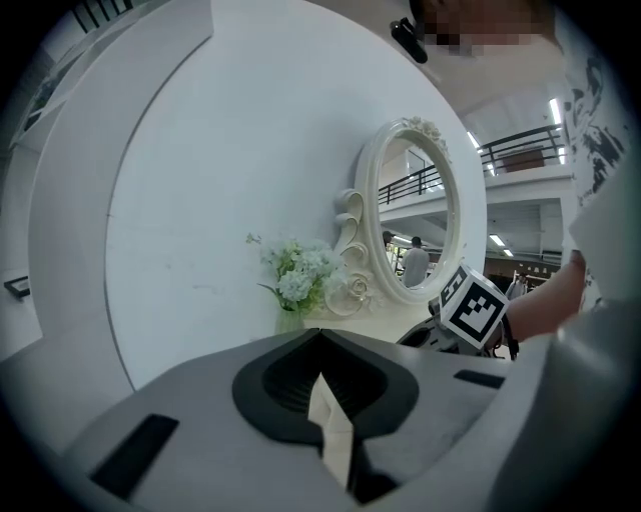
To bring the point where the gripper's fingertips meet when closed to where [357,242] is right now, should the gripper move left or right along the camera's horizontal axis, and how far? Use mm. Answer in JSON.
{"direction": "right", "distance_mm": 83}

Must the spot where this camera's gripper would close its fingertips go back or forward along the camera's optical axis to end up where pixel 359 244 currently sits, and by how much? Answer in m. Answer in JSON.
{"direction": "forward", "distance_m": 0.251}

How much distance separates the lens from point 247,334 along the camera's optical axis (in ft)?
1.150

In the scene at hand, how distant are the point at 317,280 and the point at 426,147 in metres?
0.689

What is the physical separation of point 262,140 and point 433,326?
533mm

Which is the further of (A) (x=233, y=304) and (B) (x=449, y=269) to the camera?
(B) (x=449, y=269)

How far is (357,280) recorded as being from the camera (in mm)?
359

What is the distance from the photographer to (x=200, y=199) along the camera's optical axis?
29.3 cm

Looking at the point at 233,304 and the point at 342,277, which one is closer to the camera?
the point at 342,277

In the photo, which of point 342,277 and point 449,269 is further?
point 449,269

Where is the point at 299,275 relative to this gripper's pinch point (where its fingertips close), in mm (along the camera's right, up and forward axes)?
(-36, 28, 98)

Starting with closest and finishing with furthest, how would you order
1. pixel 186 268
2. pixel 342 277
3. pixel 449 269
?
1. pixel 342 277
2. pixel 186 268
3. pixel 449 269

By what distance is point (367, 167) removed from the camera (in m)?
0.349

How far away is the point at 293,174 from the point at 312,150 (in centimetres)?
9.2

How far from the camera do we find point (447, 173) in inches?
19.09

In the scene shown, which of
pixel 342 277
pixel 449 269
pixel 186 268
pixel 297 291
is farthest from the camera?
pixel 449 269

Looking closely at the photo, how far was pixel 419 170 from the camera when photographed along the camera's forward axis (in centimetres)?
337.2

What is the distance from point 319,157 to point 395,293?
43.6 cm

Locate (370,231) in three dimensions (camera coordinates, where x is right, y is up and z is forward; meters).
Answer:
(0.123, 0.064, 0.359)

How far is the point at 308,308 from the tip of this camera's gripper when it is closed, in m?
0.156

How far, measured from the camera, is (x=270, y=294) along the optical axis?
1.181 ft

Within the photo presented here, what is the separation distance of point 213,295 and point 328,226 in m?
0.339

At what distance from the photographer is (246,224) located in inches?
13.14

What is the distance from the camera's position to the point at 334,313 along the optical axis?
36.0 centimetres

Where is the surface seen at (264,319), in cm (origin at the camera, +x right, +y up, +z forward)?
(-14.1, -16.1, 36.1)

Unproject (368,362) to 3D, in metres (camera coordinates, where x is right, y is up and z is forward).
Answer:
(0.023, -0.051, 0.063)
